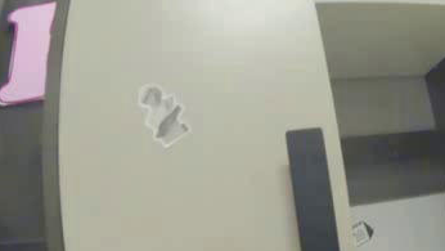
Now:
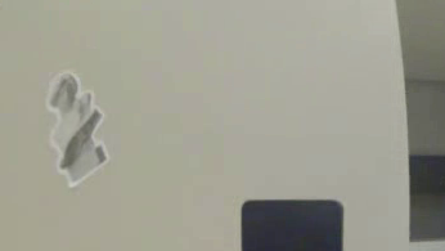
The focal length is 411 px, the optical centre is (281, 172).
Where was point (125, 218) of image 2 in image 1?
[199, 164]
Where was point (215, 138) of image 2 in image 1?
[239, 122]
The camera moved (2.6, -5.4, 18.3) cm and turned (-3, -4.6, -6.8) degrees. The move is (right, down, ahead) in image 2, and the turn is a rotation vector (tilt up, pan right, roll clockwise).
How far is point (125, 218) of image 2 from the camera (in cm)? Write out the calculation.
In image 1: (199, 164)
Lens distortion: too large to triangulate
Depth by eye ≈ 16.3 cm
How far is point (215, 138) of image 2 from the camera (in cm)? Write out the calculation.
In image 1: (239, 122)
Lens distortion: too large to triangulate
Depth by eye ≈ 16.7 cm
